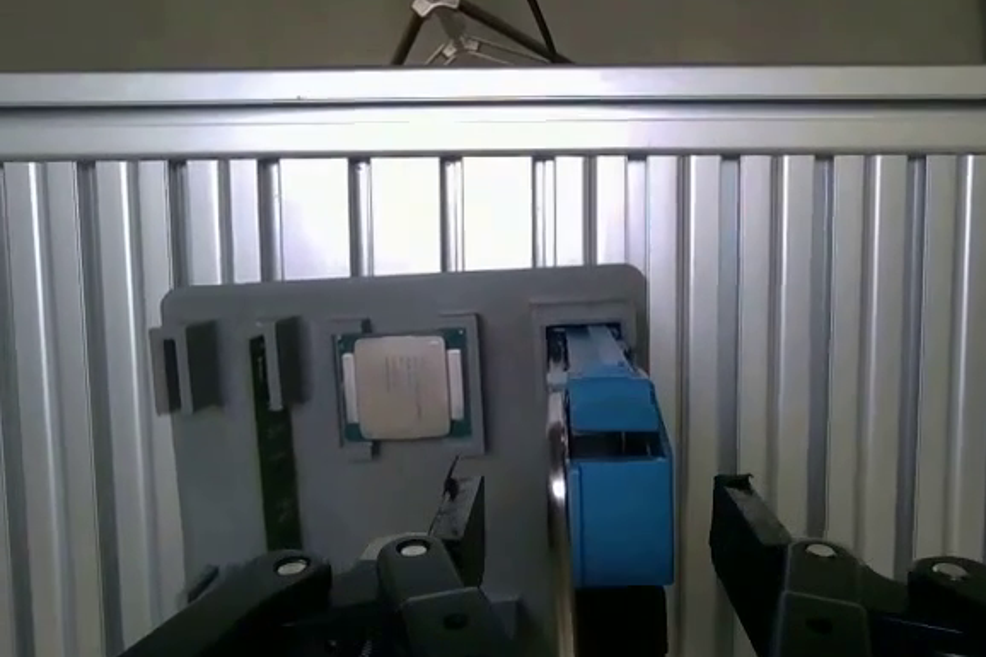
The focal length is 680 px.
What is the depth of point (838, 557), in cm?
10.6
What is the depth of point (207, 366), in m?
0.274
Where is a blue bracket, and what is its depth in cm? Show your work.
Pixel: (620, 447)
Endpoints: (570, 457), (671, 454)
Apparent size = sqrt((671 - 570)**2 + (457 - 454)**2) = 101 px
Physical size ~ 2.0 cm
Depth = focal length * physical size / apparent size = 680 * 2.0 / 101 = 13.5 cm
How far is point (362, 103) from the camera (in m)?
0.286
